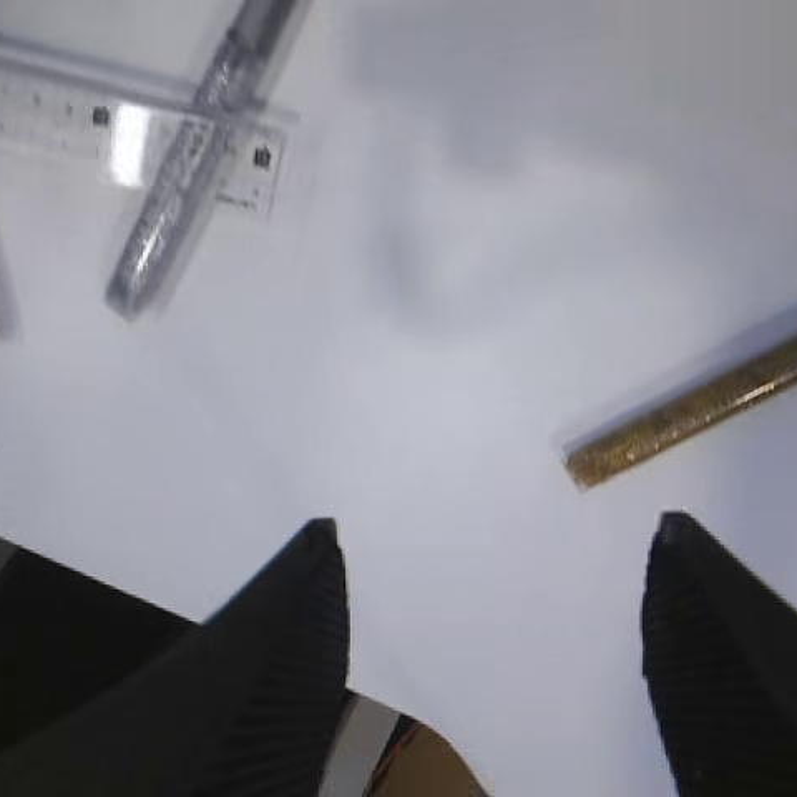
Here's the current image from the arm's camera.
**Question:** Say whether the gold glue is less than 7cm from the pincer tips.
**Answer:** no

